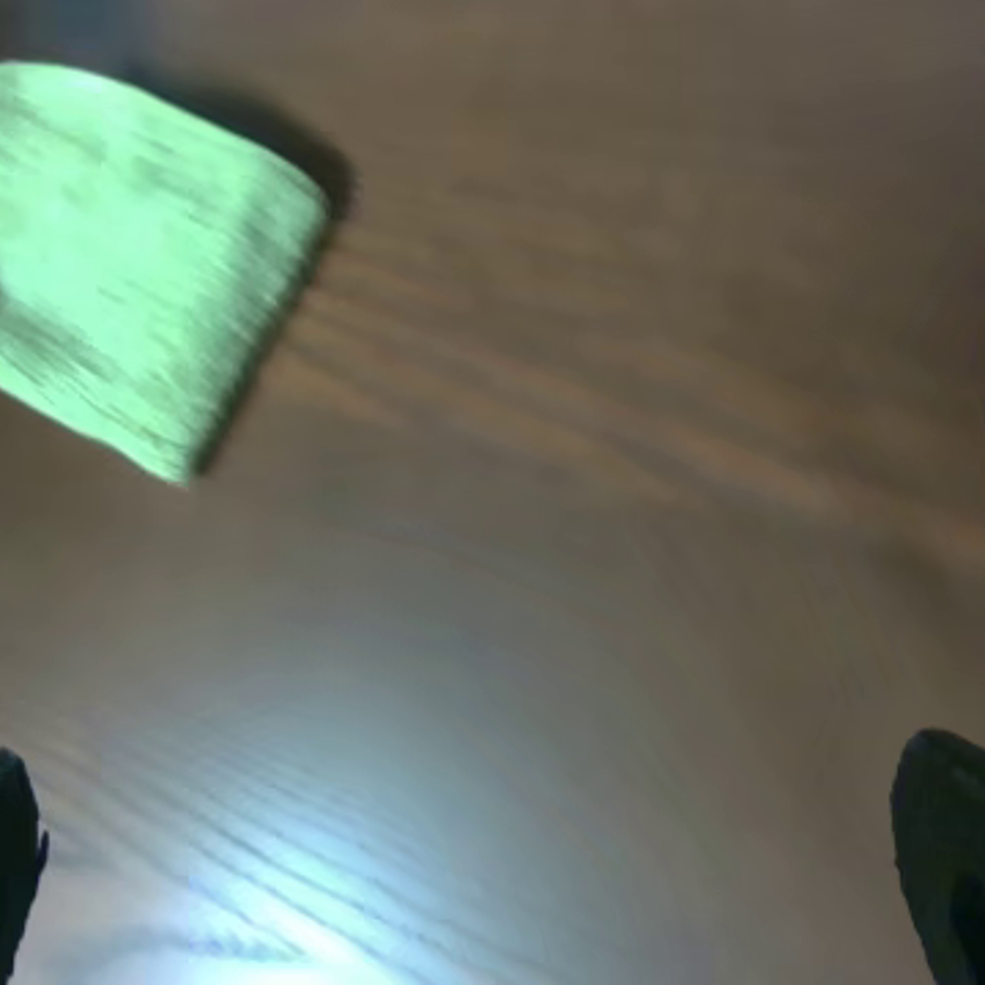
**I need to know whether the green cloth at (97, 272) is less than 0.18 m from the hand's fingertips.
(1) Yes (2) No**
(2)

